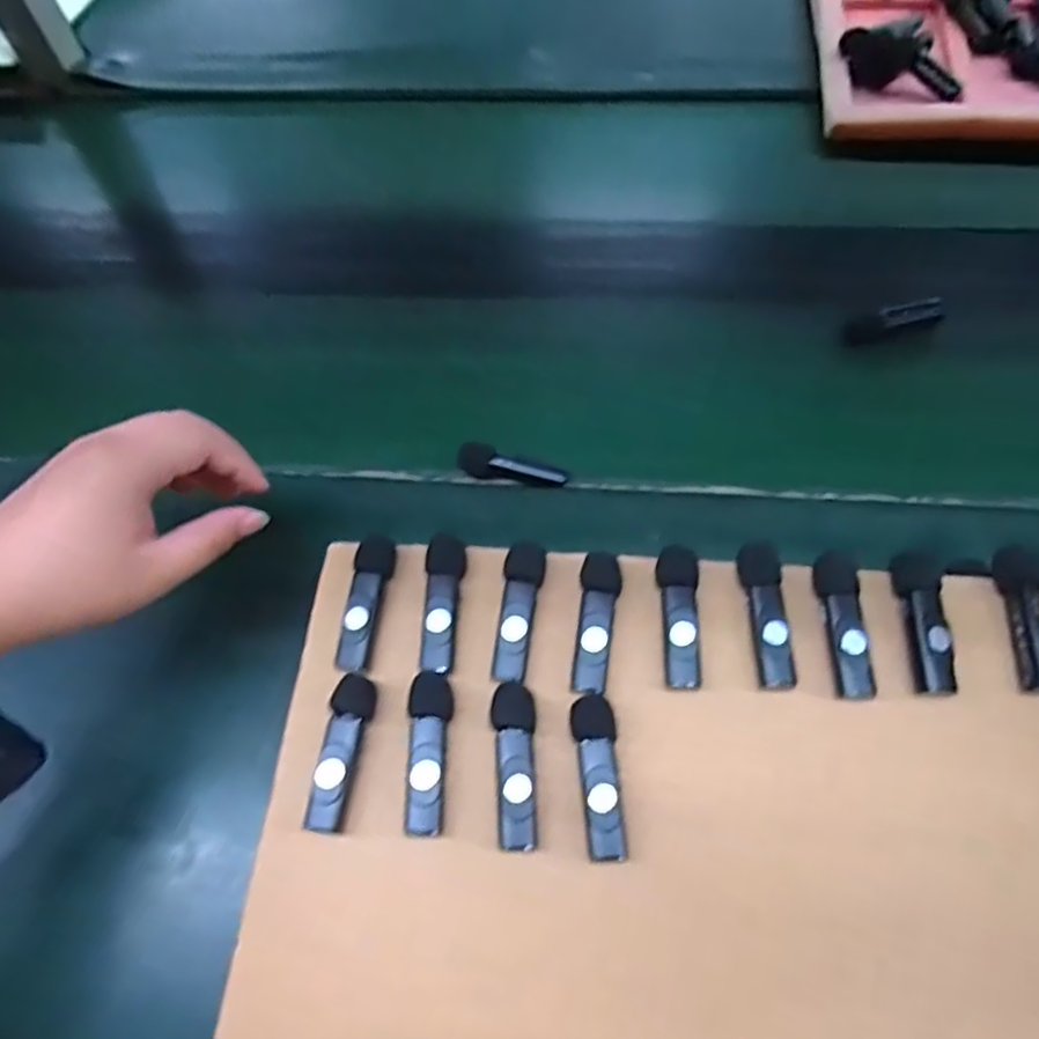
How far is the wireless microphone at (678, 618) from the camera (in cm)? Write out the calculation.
Edge pixels: (676, 545), (680, 690)
Physical span parallel to the image plane ≈ 6.6 cm
Apparent span = √((680 - 676)² + (690 - 545)²) = 145 px
Focal length ≈ 730 px
Depth = focal length · physical span / apparent span = 730 · 6.6 / 145 = 33.2 cm
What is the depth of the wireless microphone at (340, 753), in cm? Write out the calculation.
Edge pixels: (359, 674), (322, 833)
Physical span parallel to the image plane ≈ 6.8 cm
Apparent span = √((359 - 322)² + (833 - 674)²) = 163 px
Depth = focal length · physical span / apparent span = 730 · 6.8 / 163 = 30.5 cm
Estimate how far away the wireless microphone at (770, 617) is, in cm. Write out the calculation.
Edge pixels: (753, 543), (782, 691)
Physical span parallel to the image plane ≈ 6.8 cm
Apparent span = √((782 - 753)² + (691 - 543)²) = 151 px
Depth = focal length · physical span / apparent span = 730 · 6.8 / 151 = 32.9 cm
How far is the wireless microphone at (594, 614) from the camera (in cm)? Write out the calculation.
Edge pixels: (603, 552), (591, 693)
Physical span parallel to the image plane ≈ 6.4 cm
Apparent span = √((603 - 591)² + (693 - 552)²) = 142 px
Depth = focal length · physical span / apparent span = 730 · 6.4 / 142 = 32.9 cm
